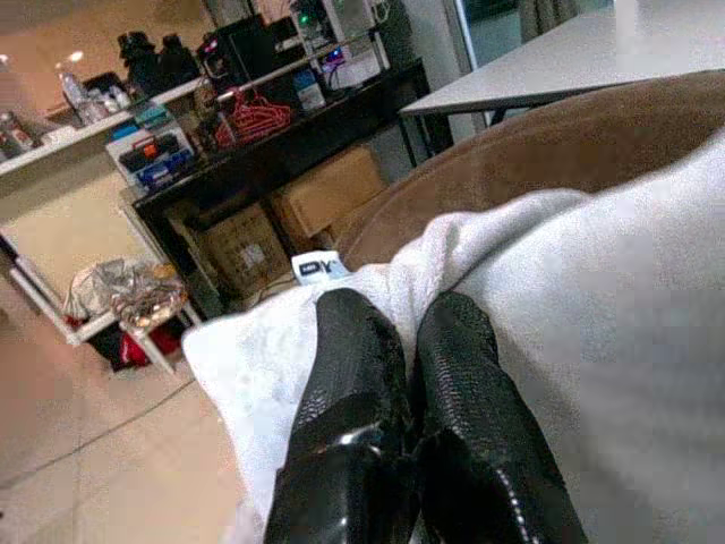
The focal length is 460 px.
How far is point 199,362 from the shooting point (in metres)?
0.12

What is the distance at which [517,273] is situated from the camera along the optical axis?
95 millimetres

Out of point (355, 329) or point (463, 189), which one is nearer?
point (355, 329)

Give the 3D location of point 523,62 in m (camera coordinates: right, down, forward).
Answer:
(0.348, -0.448, 0.988)

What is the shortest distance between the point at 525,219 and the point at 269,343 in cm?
6.6

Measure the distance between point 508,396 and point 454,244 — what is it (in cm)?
4.5

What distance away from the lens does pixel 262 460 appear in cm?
10.1

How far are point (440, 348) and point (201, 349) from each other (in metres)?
0.08

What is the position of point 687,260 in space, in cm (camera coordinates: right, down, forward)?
(5.4, -0.2, 7.7)

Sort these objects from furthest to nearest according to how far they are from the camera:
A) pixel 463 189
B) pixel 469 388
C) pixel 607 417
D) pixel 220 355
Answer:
pixel 463 189
pixel 220 355
pixel 607 417
pixel 469 388

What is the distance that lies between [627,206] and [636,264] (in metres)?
0.01

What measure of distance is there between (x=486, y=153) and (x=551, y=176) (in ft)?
0.38

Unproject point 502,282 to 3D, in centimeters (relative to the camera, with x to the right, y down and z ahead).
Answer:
(2.9, 0.3, 9.6)

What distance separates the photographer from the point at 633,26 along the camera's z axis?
878 mm

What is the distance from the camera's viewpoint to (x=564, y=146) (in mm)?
593

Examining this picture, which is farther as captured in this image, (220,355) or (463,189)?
(463,189)

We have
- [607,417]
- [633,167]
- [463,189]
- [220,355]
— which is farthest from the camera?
[463,189]

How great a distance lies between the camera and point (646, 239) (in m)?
0.08

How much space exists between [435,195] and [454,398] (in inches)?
26.55

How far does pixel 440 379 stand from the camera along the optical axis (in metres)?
0.07

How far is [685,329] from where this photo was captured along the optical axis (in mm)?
78

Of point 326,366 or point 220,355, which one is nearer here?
point 326,366

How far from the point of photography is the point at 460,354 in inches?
2.84
